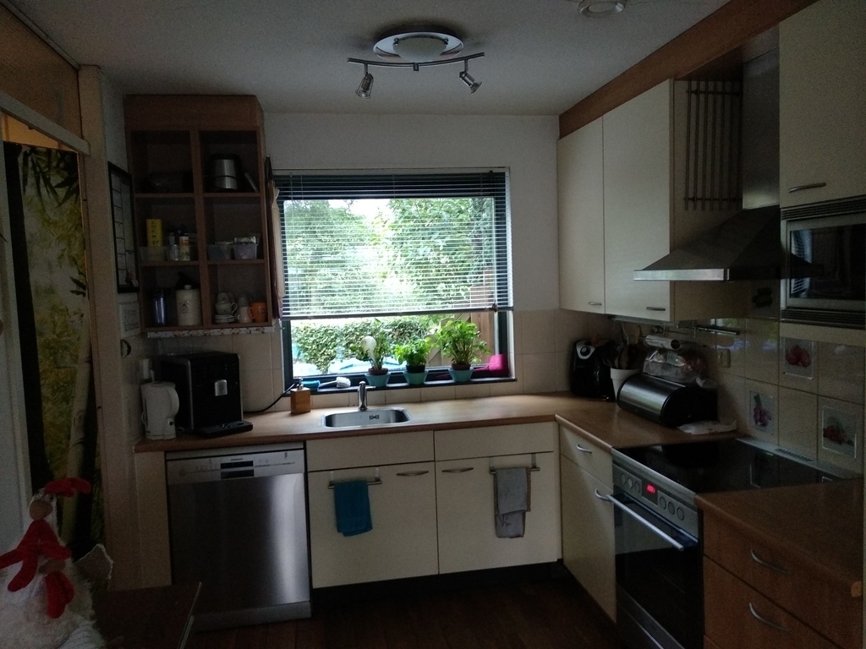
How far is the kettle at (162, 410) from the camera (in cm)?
298.7
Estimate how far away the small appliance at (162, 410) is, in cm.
298.7
